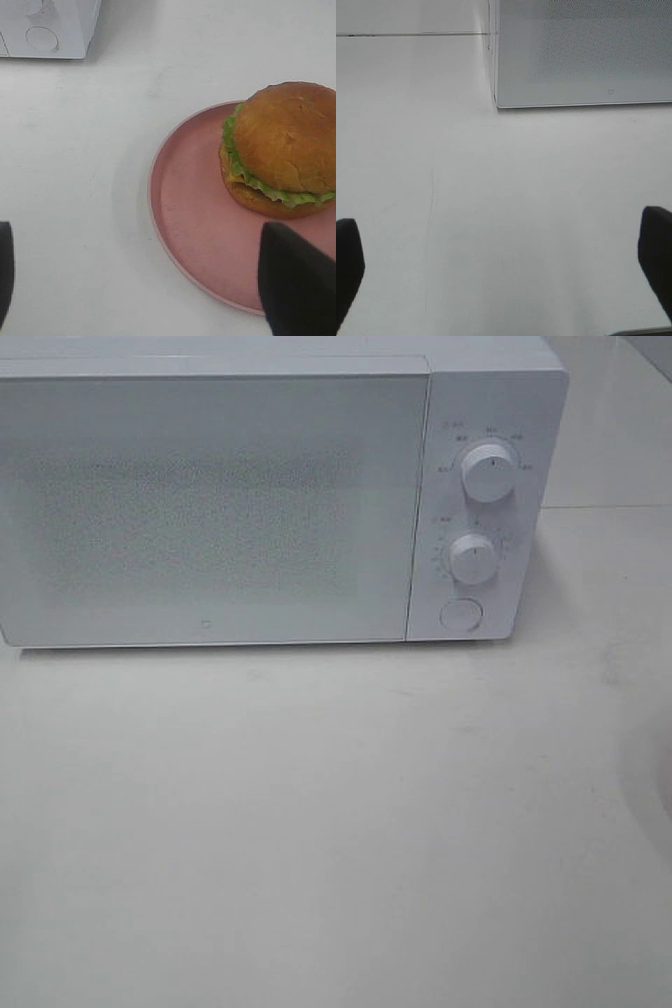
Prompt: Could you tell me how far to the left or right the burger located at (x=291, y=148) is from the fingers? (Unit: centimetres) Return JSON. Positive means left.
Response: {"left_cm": -12}

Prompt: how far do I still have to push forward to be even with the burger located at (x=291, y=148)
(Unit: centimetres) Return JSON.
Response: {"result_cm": 20}

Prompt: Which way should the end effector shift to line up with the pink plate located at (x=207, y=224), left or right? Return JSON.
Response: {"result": "right"}

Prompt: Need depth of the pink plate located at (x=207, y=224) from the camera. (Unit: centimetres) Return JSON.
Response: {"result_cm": 39}

